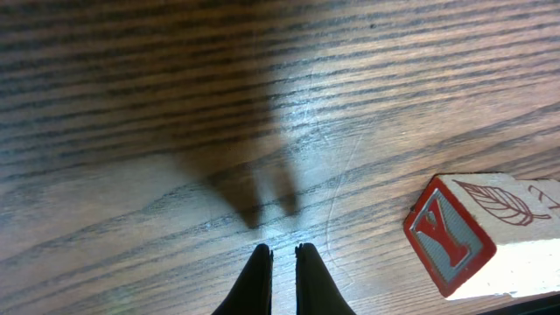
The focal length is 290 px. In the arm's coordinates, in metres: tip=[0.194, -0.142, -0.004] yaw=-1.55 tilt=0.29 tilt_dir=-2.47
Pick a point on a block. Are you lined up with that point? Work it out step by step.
Block: pixel (483, 220)
Spot straight below the gripper: (273, 235)
Gap right in the picture ≈ 0.059 m
Gap up in the picture ≈ 0.021 m
Picture right, in the arm's axes = (cos(yaw), sin(yaw)) = (cos(-1.55), sin(-1.55)) = (0.021, -1.000)
Picture up, in the arm's axes = (-sin(yaw), cos(yaw)) = (1.000, 0.021)
Move = gap right * picture right + gap up * picture up = 0.059 * (0.021, -1.000) + 0.021 * (1.000, 0.021) = (0.022, -0.059) m
Target = tip + move = (0.194, -0.142) + (0.022, -0.059) = (0.216, -0.201) m
Length of the move = sqrt(0.022^2 + (-0.059)^2) = 0.063 m
Lined up (within 0.02 m)? 0.063 >= 0.02, so no
